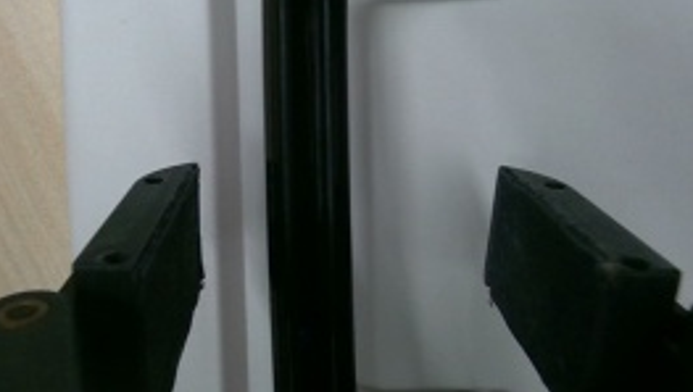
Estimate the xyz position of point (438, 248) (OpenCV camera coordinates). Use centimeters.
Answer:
(1.7, 1.0, 11.4)

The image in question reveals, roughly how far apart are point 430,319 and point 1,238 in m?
0.112

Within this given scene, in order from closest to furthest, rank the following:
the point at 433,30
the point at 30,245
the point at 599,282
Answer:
the point at 599,282, the point at 433,30, the point at 30,245

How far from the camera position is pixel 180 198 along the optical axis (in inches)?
3.31

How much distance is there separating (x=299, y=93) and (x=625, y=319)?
0.174 feet

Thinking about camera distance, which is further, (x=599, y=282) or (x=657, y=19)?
(x=657, y=19)

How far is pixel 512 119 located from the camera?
11.5cm

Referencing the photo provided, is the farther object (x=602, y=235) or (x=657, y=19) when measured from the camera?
(x=657, y=19)

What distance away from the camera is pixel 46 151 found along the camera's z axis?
0.142 m

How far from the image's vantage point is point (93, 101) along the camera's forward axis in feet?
0.380

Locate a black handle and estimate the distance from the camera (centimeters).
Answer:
(306, 111), 8.8 centimeters

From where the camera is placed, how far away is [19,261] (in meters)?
0.145

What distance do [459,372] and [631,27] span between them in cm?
7.6

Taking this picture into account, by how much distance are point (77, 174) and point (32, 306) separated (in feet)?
0.180

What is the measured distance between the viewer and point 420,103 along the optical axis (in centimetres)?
11.6

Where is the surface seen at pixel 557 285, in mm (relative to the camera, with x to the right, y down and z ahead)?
(27, 12, 78)

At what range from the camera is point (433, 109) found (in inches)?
4.56

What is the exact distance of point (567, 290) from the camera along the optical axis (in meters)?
0.076
